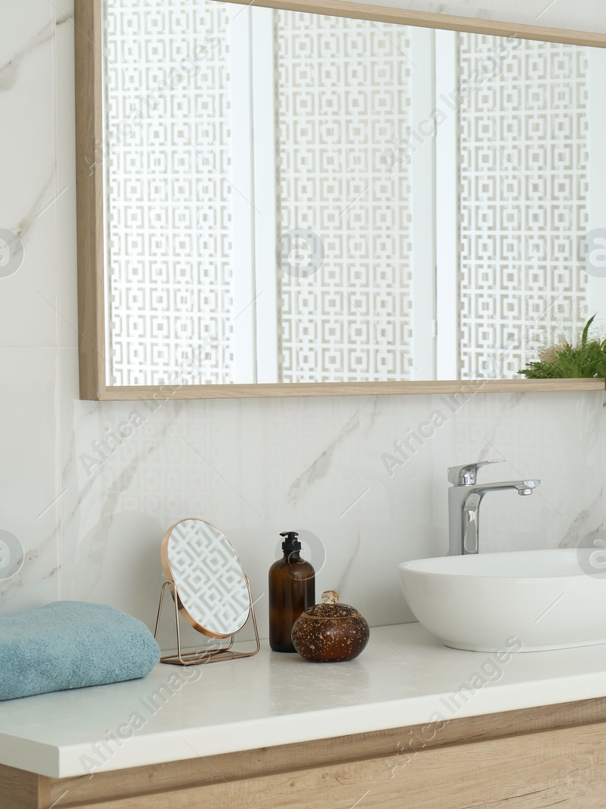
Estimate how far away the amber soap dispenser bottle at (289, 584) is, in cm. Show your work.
Opposite edges: (292, 531), (292, 652)
Actual size ≈ 18.3 cm
Size in pixels = 652 − 531 = 121 px
Focal length ≈ 1230 px
Distance from the camera = focal length × actual size / size in pixels = 1230 × 18.3 / 121 = 186.0 cm
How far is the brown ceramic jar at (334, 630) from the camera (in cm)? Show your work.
Opposite edges: (353, 607), (308, 660)
Actual size ≈ 9.9 cm
Size in pixels = √((353 − 308)² + (660 − 607)²) = 70 px
Distance from the camera = focal length × actual size / size in pixels = 1230 × 9.9 / 70 = 174.0 cm
